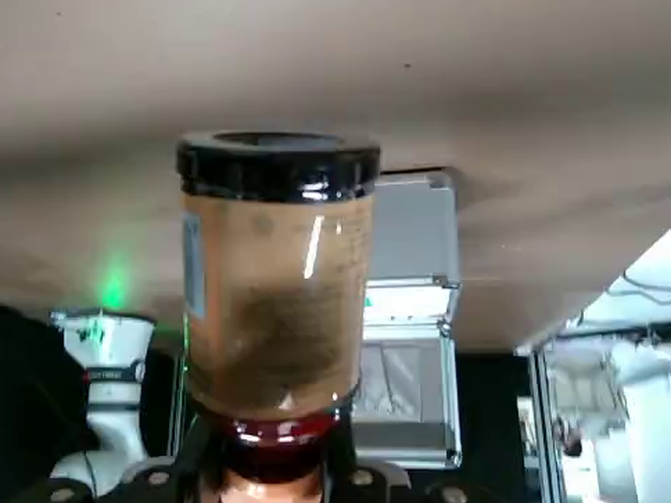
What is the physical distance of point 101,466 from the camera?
1063 mm

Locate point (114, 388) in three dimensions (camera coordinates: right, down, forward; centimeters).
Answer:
(-47.7, 29.6, 112.7)

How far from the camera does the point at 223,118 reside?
1.439 feet

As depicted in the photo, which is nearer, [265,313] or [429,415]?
[265,313]

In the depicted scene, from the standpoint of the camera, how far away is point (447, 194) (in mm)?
512

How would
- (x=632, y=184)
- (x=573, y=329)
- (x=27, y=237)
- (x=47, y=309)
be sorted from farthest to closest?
(x=573, y=329)
(x=47, y=309)
(x=27, y=237)
(x=632, y=184)

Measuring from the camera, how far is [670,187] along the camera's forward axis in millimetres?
573

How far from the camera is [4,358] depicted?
3.429ft

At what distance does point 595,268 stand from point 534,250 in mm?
155

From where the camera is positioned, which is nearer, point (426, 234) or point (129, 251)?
point (426, 234)

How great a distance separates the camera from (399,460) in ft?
2.075

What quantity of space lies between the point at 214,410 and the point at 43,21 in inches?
12.63

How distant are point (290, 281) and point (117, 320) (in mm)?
1149

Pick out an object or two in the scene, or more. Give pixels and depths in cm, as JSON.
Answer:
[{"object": "iodophor", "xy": [276, 281], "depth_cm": 10.4}]

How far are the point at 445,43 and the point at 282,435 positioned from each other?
313 millimetres

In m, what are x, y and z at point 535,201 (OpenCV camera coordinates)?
(0.220, -0.055, 0.604)

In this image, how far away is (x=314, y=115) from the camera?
43.7 cm

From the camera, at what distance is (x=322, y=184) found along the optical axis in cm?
9.8
